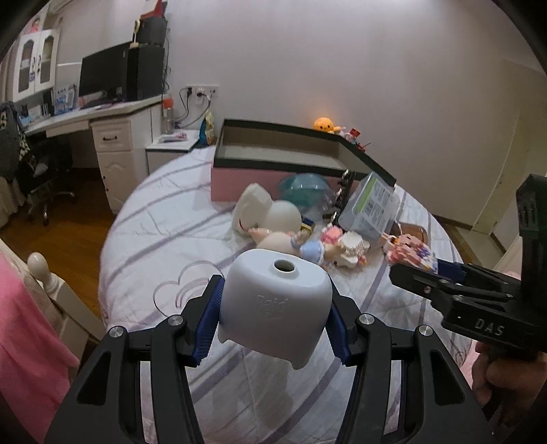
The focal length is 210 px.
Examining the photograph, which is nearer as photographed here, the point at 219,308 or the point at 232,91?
the point at 219,308

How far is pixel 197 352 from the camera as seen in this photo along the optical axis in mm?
62

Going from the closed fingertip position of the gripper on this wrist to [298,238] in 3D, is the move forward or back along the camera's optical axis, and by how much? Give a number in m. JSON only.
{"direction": "forward", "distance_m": 0.043}

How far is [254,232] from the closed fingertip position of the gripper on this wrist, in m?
0.060

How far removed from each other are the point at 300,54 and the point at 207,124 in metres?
0.799

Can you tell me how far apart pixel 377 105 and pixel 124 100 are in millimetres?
1746

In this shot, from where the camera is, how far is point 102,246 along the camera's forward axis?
977 millimetres

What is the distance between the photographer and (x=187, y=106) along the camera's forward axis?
4.128 ft

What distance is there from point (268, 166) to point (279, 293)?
199 millimetres

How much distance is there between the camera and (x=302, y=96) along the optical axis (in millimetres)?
1253

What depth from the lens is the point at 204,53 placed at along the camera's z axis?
102.8cm

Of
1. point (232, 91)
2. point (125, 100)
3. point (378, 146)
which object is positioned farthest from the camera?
point (378, 146)

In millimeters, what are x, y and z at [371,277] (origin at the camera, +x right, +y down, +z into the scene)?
(111, 57, 202)

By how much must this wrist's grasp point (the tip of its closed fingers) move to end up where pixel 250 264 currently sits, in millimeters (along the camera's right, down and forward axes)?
(-7, -19, -46)

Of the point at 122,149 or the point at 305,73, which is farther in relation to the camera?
the point at 305,73

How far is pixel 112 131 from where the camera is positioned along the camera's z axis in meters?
0.837

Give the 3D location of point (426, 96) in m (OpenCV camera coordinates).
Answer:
(1.324, -1.070, 1.134)

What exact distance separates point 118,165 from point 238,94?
91.0 cm

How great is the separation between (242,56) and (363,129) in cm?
103.2

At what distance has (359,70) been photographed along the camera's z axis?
43.21 inches

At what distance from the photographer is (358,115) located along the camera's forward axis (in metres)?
1.321

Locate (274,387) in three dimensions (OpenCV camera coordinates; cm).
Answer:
(0.4, 10.8, 11.0)

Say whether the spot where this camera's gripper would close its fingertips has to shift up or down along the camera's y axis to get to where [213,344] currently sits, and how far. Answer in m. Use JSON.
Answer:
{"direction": "down", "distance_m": 0.050}

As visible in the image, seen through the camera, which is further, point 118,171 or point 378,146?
point 378,146

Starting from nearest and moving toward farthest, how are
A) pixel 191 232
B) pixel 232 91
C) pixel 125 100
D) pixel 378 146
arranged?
pixel 191 232, pixel 125 100, pixel 232 91, pixel 378 146

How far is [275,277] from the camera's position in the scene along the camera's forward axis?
8.0 cm

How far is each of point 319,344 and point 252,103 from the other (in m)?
1.486
